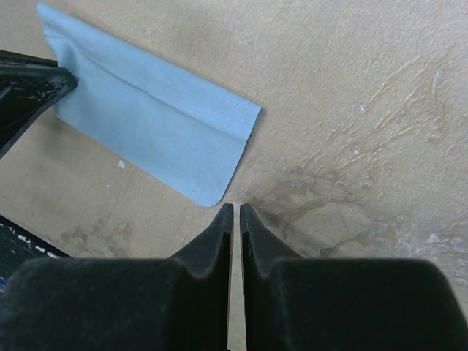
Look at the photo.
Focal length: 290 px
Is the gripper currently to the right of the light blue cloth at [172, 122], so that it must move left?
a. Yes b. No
a

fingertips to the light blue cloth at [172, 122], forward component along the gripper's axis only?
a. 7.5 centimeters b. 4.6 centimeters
b

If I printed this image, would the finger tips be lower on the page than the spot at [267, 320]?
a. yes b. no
b

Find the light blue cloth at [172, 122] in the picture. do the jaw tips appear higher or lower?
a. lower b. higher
a

